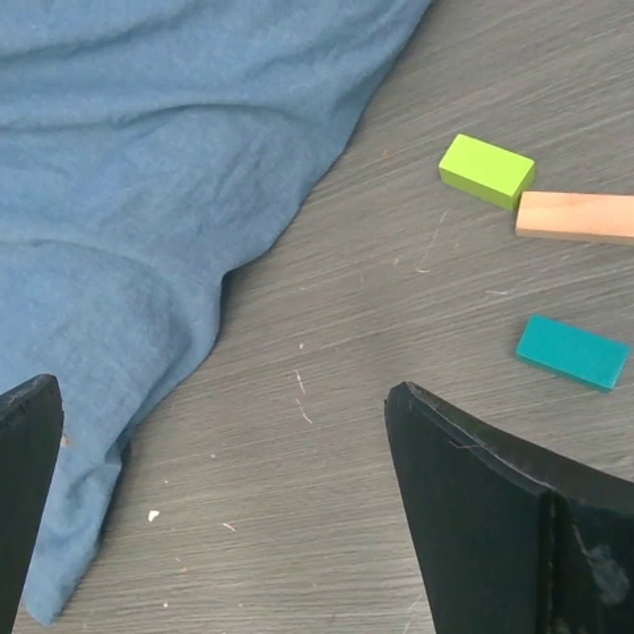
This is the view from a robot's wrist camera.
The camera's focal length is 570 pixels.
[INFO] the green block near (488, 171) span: 5.3 cm
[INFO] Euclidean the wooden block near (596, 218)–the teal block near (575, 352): 8.0 cm
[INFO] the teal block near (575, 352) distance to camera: 30.4 cm
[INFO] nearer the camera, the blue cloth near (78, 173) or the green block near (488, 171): the green block
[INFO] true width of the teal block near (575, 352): 2.6 cm
